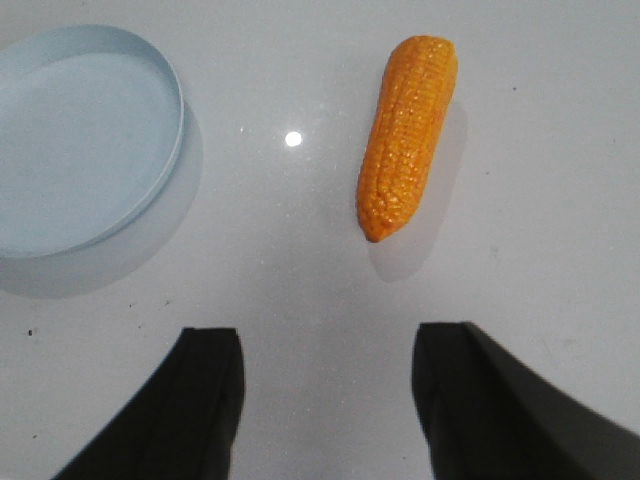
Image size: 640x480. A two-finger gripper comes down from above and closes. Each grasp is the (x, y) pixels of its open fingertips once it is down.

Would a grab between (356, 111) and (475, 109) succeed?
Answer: Yes

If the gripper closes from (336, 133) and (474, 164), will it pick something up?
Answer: Yes

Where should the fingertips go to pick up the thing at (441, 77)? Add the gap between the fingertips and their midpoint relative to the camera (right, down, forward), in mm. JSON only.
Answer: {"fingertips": [[354, 140], [454, 156]], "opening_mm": 62, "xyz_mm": [54, -50, 308]}

